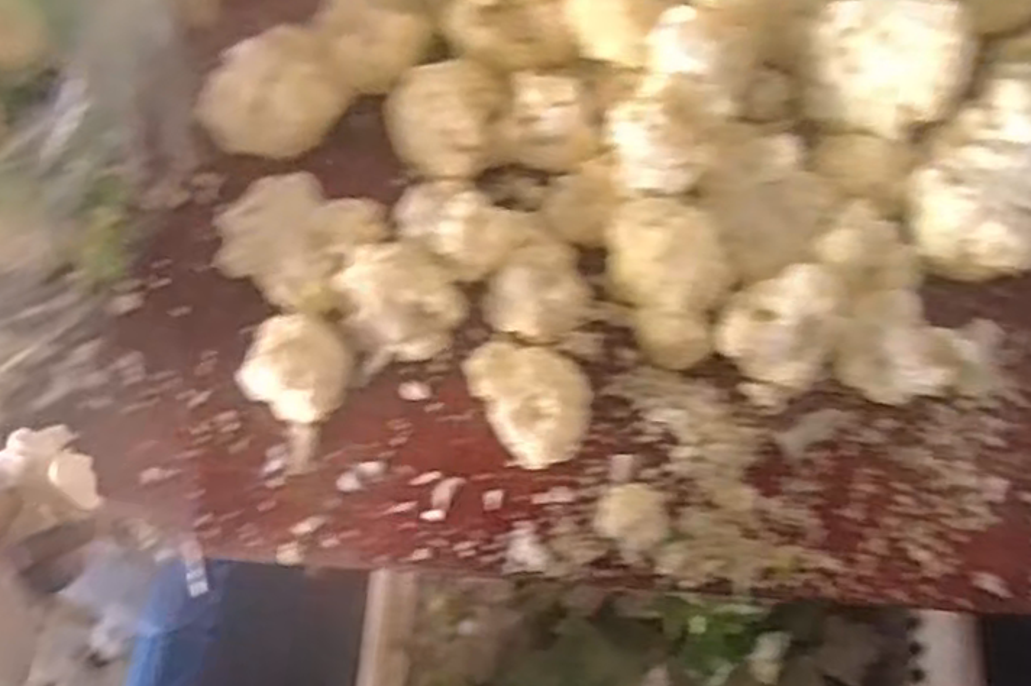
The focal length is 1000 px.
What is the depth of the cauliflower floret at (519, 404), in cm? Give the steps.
Edges: (527, 344), (528, 470)
Actual span ≈ 6.9 cm
Span in the image = √((528 − 527)² + (470 − 344)²) = 126 px
Depth = focal length × actual span ÷ span in the image = 1000 × 6.9 ÷ 126 = 54.8 cm
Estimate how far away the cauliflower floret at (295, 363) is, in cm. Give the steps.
Edges: (238, 369), (355, 369)
Actual span ≈ 6.5 cm
Span in the image = 355 − 238 = 117 px
Depth = focal length × actual span ÷ span in the image = 1000 × 6.5 ÷ 117 = 55.6 cm
